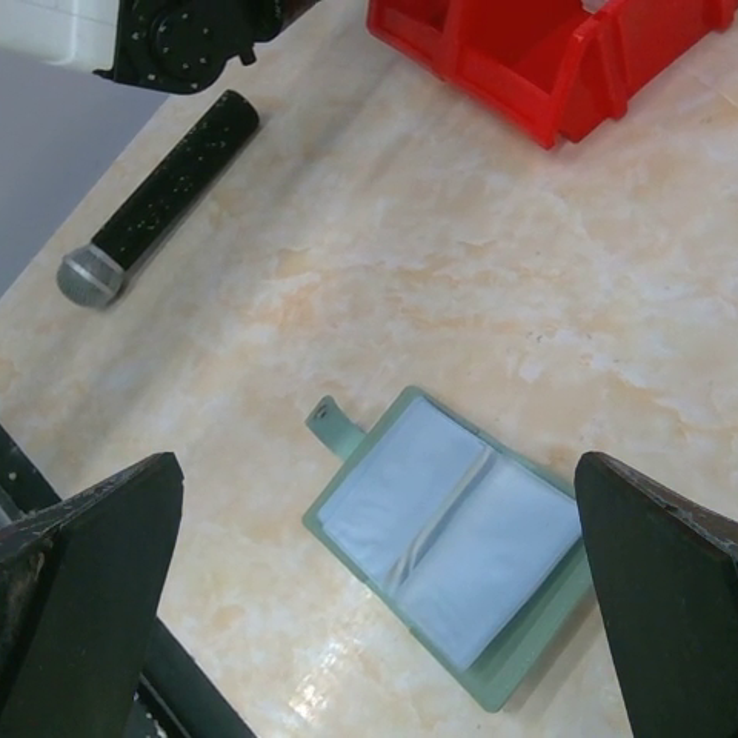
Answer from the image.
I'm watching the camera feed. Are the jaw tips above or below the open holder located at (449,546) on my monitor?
Above.
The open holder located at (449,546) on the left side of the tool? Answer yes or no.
No.
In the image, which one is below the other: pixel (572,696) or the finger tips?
Pixel (572,696).
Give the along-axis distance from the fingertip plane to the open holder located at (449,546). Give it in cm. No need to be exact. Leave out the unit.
7
